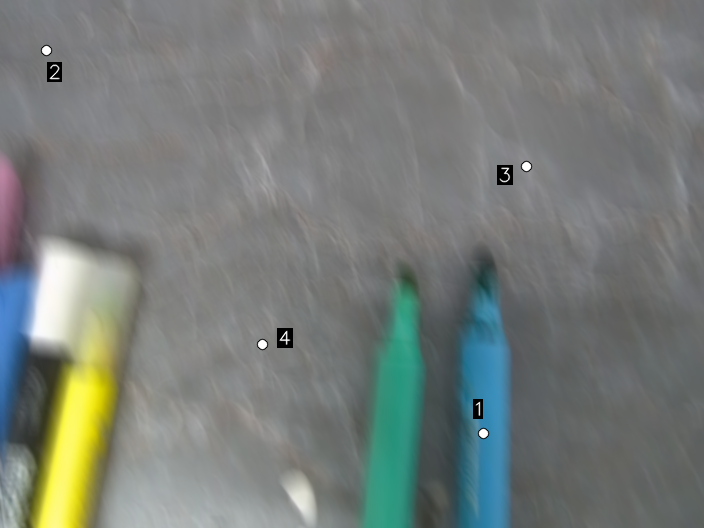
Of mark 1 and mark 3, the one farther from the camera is mark 3.
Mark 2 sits 0.178 metres from the camera.
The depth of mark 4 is 0.162 metres.
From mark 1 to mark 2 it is 0.202 metres.
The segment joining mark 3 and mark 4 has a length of 0.109 metres.
